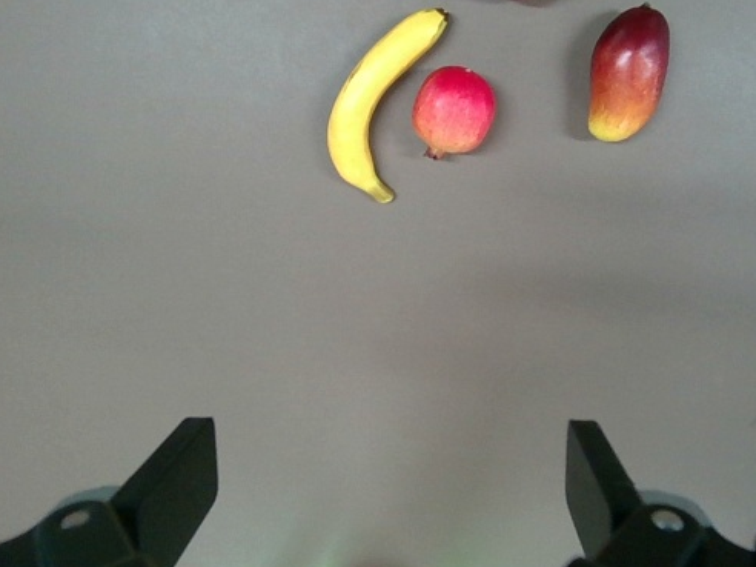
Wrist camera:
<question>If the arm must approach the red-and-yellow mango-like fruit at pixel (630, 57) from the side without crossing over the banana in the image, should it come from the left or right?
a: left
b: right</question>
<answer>b: right</answer>
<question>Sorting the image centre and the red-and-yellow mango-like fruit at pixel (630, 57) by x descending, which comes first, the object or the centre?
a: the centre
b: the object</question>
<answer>b: the object</answer>
